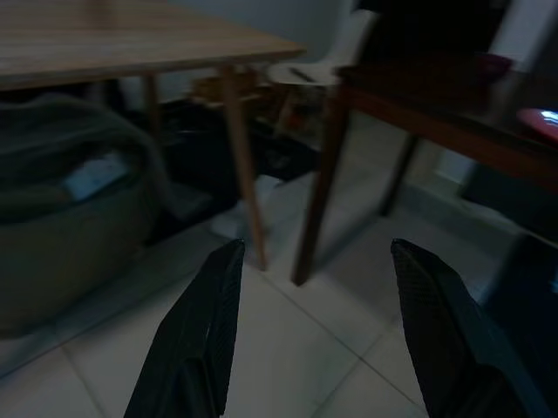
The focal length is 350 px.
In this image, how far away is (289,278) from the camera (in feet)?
3.791

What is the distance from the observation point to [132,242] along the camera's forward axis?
0.969 m

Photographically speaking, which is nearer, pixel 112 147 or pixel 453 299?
pixel 453 299

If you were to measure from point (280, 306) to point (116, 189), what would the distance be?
56.5cm

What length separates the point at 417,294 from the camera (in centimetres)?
9.0

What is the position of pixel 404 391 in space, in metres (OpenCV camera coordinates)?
(0.320, 0.478, 0.897)

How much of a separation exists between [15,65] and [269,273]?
2.867 feet

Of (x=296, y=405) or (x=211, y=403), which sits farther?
(x=296, y=405)

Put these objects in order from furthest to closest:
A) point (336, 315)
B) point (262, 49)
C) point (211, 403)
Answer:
point (336, 315) > point (262, 49) > point (211, 403)

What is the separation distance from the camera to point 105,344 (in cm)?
89.0

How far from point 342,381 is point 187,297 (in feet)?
3.083

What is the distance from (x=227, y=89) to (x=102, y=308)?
0.686 m

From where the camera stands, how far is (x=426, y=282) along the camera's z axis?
8.5 centimetres

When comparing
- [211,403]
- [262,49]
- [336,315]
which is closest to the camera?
[211,403]

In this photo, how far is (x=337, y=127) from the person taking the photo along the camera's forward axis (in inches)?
31.99

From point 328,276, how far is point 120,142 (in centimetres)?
75.1

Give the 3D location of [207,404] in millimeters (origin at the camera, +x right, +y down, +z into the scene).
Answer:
(-14, 40, 70)

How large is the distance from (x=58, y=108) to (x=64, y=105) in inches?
0.72

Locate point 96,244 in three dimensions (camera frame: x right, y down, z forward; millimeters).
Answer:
(-442, 97, 849)

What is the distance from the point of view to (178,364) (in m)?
0.065

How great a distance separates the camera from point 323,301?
3.599 ft

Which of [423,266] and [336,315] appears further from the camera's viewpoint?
[336,315]

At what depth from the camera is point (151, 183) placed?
0.958 m
